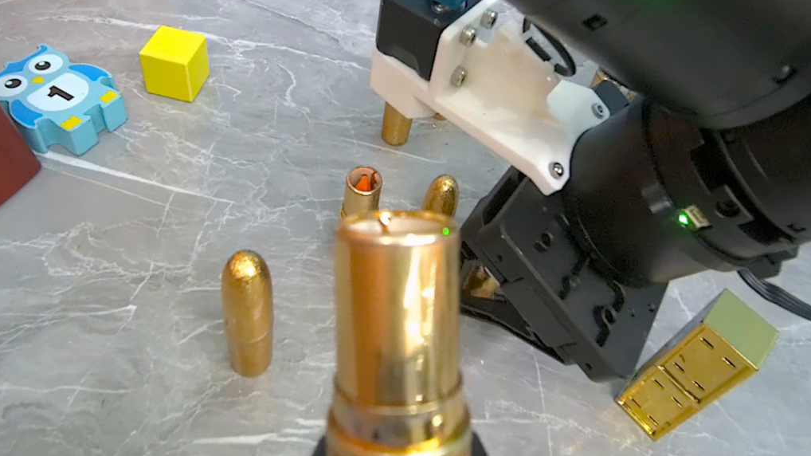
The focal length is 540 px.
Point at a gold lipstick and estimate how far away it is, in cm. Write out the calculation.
Location: (398, 418)
Edges: (328, 426), (469, 426)
Size in pixels = 469 - 328 = 141 px
True size ≈ 1.8 cm
Depth = focal length · true size / size in pixels = 540 · 1.8 / 141 = 6.9 cm
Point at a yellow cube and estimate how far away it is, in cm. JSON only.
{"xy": [175, 66], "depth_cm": 32.0}
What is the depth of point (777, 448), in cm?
25.4
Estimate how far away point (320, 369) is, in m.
0.24
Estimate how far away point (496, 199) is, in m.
0.20
